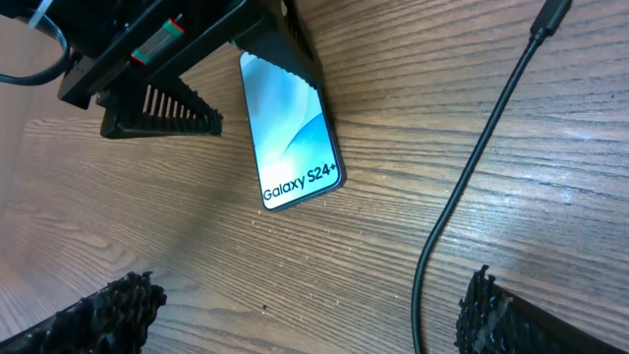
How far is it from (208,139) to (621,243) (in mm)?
314

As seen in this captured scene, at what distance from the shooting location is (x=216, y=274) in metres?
0.29

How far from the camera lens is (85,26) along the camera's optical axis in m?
0.13

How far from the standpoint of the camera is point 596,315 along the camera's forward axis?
0.15 meters

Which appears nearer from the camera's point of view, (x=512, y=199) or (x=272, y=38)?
(x=272, y=38)

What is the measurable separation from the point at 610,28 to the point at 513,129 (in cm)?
6.5

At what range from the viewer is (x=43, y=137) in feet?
1.99

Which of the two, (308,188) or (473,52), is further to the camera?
(308,188)

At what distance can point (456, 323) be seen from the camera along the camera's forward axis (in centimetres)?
17.5

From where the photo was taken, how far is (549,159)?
167 mm

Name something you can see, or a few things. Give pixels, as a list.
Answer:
- charger cable (467, 175)

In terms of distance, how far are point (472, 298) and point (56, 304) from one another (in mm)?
579

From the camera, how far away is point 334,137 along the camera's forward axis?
24.1 centimetres

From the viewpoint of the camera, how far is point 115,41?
0.433 feet

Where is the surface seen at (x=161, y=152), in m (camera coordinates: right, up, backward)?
(-0.174, 0.026, -0.370)

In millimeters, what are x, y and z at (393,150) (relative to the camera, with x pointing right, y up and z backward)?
(56, 17, -216)

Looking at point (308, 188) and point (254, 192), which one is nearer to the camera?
point (308, 188)

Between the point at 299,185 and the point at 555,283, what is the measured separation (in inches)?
6.45
